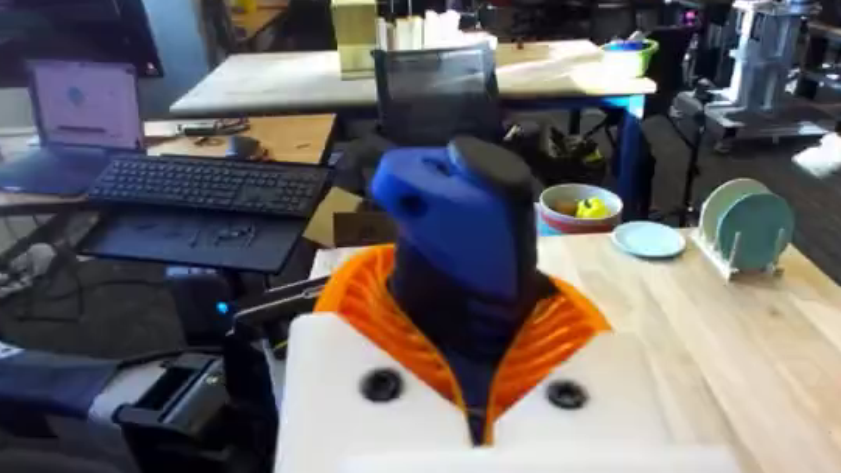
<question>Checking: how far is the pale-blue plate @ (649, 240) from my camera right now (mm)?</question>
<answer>931 millimetres.</answer>
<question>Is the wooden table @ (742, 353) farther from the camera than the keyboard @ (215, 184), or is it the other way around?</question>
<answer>The keyboard.</answer>
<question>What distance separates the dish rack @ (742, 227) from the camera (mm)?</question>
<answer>814 millimetres.</answer>
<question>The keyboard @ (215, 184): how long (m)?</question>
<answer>0.437 metres.</answer>
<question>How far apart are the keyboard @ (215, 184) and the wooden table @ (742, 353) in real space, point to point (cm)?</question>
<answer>91.5 centimetres.</answer>
